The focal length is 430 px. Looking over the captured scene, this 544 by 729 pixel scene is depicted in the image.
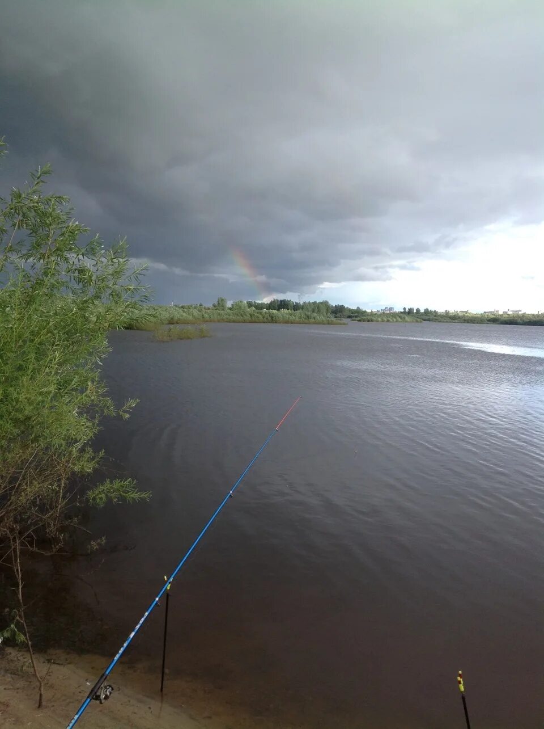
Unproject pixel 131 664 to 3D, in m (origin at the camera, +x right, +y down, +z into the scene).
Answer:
(-1.52, 3.25, 4.67)

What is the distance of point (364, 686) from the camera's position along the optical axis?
183 inches

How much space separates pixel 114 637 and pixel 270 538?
318 cm

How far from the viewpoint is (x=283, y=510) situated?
873cm

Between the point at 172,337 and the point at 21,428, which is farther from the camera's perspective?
the point at 172,337

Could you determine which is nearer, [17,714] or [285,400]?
[17,714]

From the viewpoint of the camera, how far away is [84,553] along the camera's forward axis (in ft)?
22.5

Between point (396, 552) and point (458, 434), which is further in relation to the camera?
point (458, 434)

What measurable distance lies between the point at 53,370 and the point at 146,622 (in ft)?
11.0

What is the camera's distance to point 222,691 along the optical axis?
4.39m

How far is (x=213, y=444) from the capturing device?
12.6 m

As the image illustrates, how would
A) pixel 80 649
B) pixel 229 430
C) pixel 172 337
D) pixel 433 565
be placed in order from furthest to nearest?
pixel 172 337 → pixel 229 430 → pixel 433 565 → pixel 80 649

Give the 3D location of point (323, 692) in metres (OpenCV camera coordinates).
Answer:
(0.55, 3.45, 4.53)

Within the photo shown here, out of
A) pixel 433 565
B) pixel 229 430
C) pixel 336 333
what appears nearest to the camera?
pixel 433 565

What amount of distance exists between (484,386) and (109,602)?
22.2 m

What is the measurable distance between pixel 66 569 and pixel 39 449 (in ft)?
5.96

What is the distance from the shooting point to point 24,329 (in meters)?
5.18

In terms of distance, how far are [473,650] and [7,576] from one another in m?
6.24

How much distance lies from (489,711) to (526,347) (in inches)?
2275

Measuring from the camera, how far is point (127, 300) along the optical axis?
6594 millimetres

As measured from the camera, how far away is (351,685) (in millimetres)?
4668

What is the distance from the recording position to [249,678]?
4598 millimetres

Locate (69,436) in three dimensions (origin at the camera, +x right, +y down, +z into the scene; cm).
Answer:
(-307, 109, 652)
